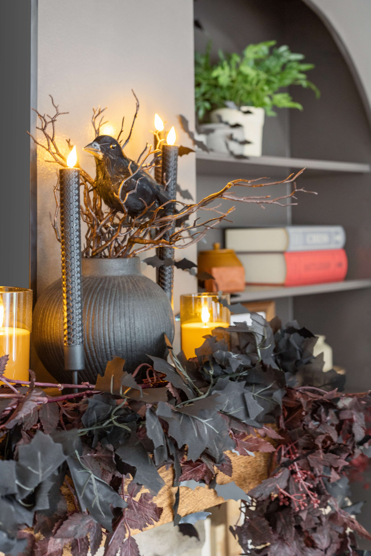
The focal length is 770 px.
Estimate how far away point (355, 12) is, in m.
1.590
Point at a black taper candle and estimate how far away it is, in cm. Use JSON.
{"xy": [71, 269], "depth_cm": 92.7}
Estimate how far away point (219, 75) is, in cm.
160.2
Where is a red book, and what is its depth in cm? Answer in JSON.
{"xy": [295, 267], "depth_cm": 162.5}
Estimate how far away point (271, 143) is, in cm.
191.2
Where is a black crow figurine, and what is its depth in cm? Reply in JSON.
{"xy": [118, 174], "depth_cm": 99.3}
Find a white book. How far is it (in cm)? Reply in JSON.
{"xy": [285, 239], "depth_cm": 161.1}
